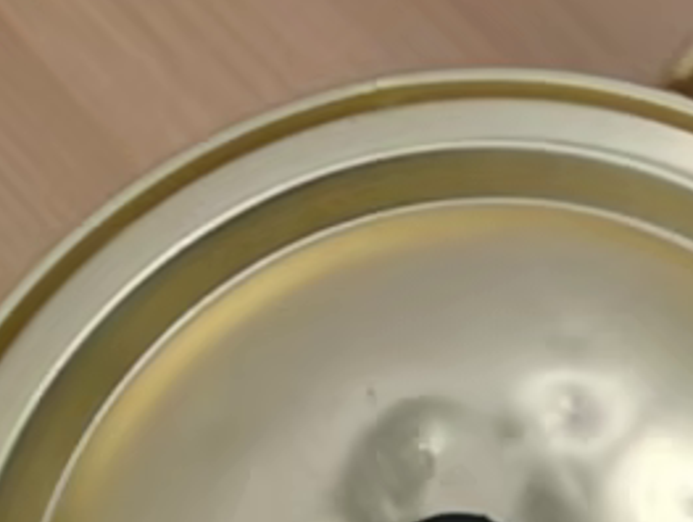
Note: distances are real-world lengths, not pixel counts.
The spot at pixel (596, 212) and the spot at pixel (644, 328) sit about nineteen millimetres from each other.
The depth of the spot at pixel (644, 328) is one hundred fifty millimetres.
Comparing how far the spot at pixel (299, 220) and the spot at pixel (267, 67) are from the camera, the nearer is the spot at pixel (299, 220).
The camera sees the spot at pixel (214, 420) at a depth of one hundred sixty-two millimetres.
